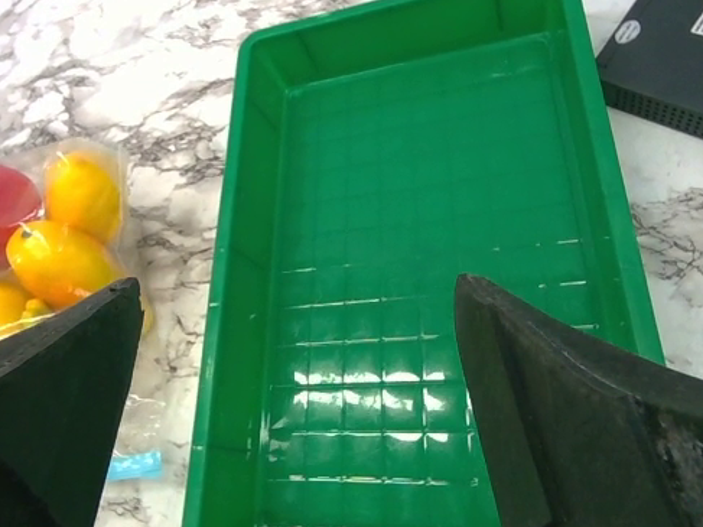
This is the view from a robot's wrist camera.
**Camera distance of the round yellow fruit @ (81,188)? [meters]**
0.405 meters.

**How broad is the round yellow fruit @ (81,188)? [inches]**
2.0 inches.

